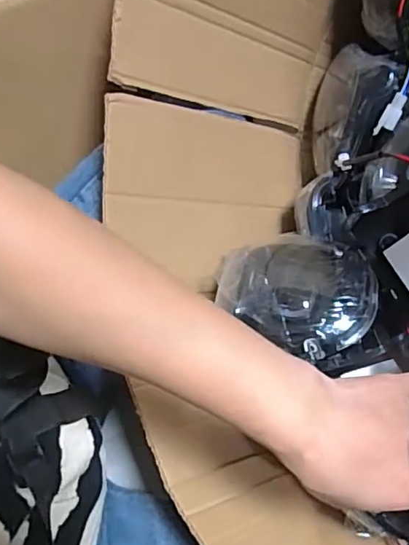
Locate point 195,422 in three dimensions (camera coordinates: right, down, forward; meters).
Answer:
(-0.004, 0.114, 0.414)

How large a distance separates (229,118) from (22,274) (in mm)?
322

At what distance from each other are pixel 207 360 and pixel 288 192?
0.34m

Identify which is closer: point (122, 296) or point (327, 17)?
point (122, 296)

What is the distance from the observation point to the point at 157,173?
1.524 feet

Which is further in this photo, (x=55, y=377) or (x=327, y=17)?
(x=327, y=17)

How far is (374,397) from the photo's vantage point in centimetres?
28.5

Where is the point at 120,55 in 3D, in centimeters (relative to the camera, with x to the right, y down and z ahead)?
(-5.9, -16.4, 43.1)

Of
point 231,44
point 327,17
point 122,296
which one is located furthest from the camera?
point 327,17

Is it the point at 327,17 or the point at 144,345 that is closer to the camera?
the point at 144,345

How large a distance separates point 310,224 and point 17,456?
0.987 feet

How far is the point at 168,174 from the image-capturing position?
470mm

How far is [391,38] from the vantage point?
47.1 cm

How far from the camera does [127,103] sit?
0.44 metres

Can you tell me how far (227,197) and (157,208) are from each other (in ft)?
0.26

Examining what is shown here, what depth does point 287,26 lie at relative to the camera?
0.52 m

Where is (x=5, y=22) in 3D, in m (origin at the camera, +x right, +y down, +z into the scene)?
(-0.190, -0.247, 0.584)

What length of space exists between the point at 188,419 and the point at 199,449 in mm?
23

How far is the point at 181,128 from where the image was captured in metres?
0.48

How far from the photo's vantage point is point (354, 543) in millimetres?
357

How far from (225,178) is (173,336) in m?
0.29

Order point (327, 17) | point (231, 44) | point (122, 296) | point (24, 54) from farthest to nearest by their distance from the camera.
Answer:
point (24, 54) → point (327, 17) → point (231, 44) → point (122, 296)

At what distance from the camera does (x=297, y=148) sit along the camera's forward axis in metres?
0.57
